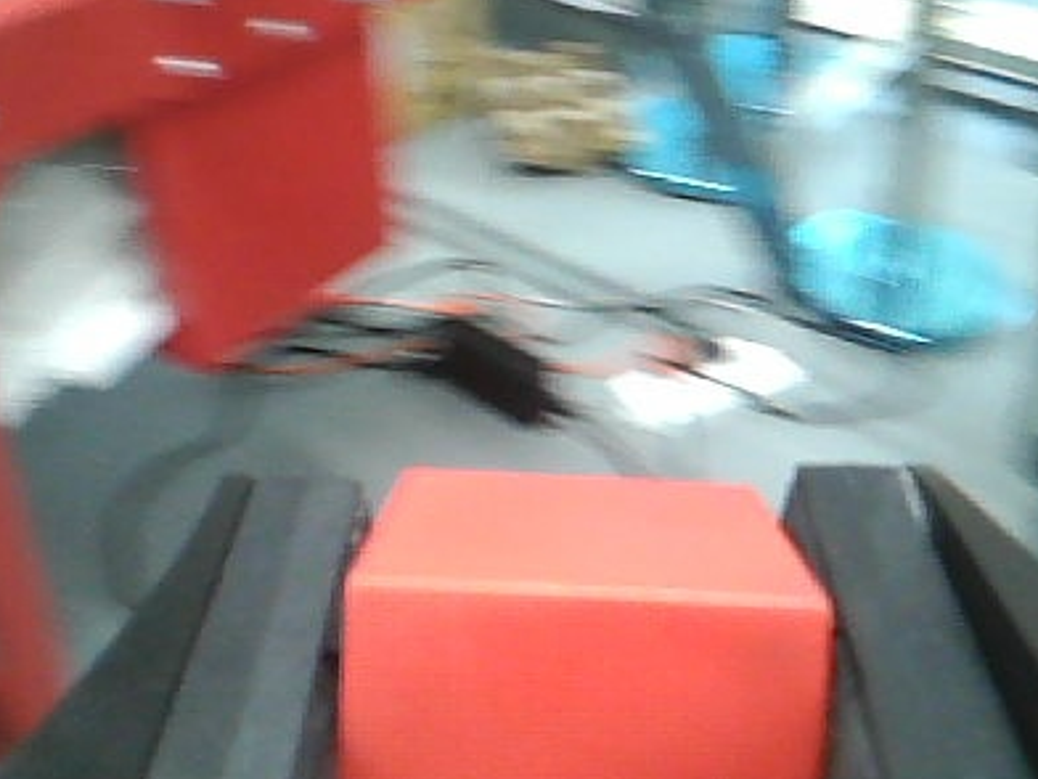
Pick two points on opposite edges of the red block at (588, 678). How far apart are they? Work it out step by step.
Actual size ~ 3.4 cm
Edges: (342, 675), (827, 681)
Size in pixels = sqrt((827 - 342)**2 + (681 - 675)**2) = 485 px
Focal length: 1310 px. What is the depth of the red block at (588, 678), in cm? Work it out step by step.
Depth = focal length * actual size / size in pixels = 1310 * 3.4 / 485 = 9.2 cm
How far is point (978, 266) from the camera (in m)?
1.887
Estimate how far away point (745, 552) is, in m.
0.100
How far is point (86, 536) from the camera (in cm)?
150.5
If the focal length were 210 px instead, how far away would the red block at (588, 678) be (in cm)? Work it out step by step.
Depth = focal length * actual size / size in pixels = 210 * 3.4 / 485 = 1.5 cm
